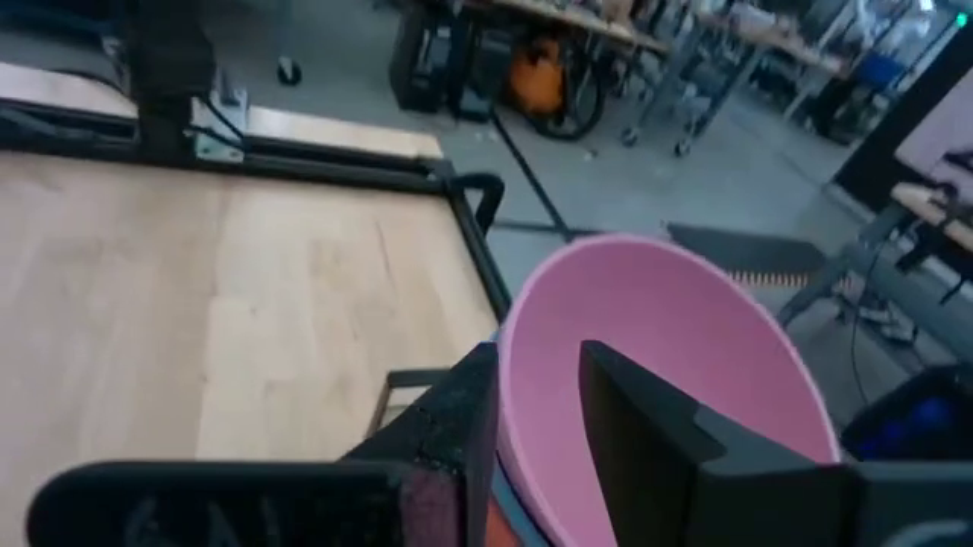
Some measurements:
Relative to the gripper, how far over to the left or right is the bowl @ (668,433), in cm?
right 1.3cm
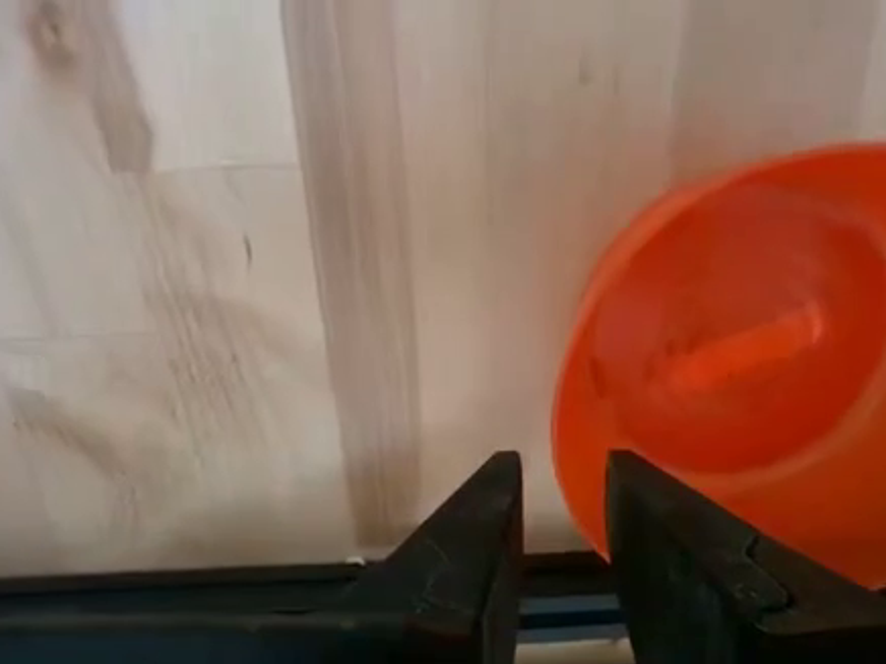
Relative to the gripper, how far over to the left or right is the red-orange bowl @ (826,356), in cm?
right 8.7cm
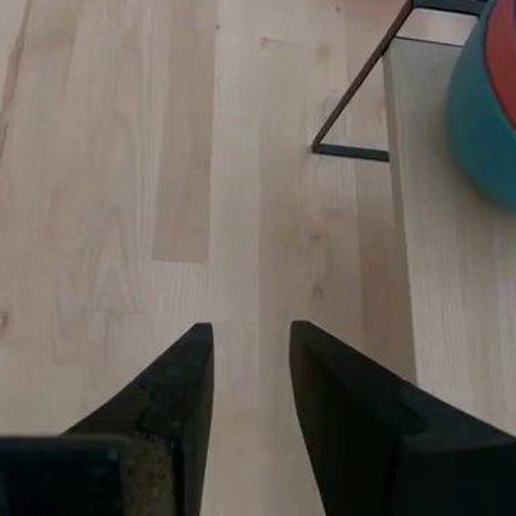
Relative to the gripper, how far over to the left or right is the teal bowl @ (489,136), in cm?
right 13.1cm
